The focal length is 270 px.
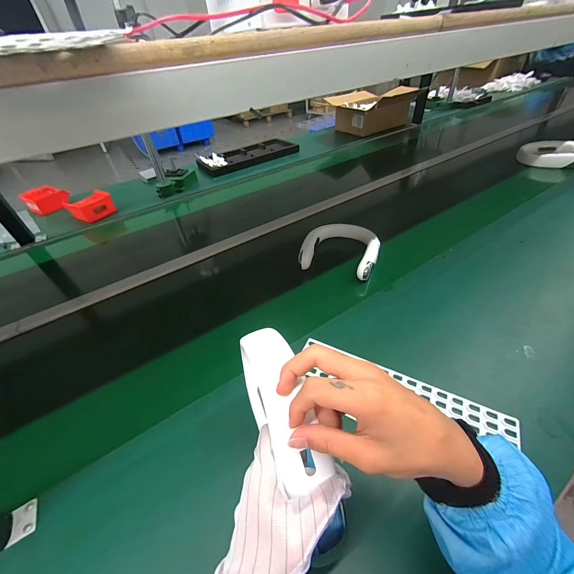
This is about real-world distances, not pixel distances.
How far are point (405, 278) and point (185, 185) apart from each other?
958 millimetres

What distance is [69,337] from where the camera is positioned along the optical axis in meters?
1.047

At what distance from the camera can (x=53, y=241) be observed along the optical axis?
0.950m

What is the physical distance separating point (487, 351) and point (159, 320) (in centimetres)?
143.0

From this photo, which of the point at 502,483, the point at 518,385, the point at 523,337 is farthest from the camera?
the point at 523,337

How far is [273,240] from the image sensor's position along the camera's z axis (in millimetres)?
1593

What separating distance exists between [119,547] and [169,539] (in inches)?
2.31

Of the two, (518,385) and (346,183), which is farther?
(346,183)

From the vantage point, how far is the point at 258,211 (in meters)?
1.545

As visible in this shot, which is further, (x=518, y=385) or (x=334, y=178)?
(x=334, y=178)

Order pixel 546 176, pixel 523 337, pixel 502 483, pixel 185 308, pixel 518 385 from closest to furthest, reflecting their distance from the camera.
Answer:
pixel 502 483 < pixel 518 385 < pixel 523 337 < pixel 546 176 < pixel 185 308

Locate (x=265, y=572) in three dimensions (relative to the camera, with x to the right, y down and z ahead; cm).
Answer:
(-1.5, 19.5, 18.5)

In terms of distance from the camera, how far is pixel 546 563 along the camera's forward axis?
0.215m

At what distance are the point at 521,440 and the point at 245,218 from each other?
4.608 ft

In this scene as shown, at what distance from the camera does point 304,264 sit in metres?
0.690

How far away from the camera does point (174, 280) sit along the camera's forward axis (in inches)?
57.38

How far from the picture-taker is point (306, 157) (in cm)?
151.8

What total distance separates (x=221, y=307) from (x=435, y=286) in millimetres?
1201

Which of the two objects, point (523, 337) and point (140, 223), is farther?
point (140, 223)

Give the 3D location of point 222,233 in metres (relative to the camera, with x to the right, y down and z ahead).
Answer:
(-0.347, -0.286, 1.452)

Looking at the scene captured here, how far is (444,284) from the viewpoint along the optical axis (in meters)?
0.621

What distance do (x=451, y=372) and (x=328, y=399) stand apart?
401 millimetres

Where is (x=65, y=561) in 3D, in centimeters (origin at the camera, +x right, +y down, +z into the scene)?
(-26.8, 33.3, 32.9)
